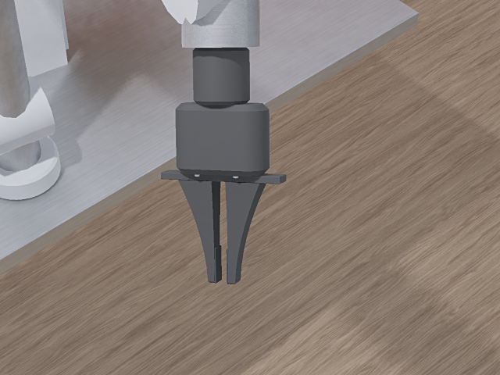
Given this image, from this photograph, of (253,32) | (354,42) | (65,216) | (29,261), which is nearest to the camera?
(253,32)

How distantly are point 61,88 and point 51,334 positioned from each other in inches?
31.51

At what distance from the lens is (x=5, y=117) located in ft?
4.354

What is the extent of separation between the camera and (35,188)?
1403 mm

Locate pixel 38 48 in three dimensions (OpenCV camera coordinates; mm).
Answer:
(-312, -206, 1553)

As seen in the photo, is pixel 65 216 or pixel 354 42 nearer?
pixel 65 216

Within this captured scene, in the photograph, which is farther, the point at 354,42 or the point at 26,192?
the point at 354,42

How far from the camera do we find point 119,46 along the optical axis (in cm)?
163.4

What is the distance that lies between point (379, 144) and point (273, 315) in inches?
23.30

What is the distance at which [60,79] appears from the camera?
1.580 metres

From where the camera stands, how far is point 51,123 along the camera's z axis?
1360mm

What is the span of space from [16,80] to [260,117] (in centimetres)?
54.6

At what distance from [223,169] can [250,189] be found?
0.027m

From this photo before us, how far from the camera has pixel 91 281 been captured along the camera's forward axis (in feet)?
7.565

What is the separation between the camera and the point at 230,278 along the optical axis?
0.878 meters

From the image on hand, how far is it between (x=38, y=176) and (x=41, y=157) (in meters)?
0.034

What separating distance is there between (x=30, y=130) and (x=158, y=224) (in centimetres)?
108.8

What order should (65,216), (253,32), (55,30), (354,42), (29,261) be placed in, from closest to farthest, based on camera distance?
1. (253,32)
2. (65,216)
3. (55,30)
4. (354,42)
5. (29,261)

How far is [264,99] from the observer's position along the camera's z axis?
61.33 inches

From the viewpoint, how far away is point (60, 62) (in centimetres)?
159.5

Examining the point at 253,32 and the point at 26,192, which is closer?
the point at 253,32

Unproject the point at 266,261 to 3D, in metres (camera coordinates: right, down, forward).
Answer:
(0.038, 0.165, 2.354)

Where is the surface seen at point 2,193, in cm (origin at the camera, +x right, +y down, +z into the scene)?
(-33.0, 0.8, 140.1)
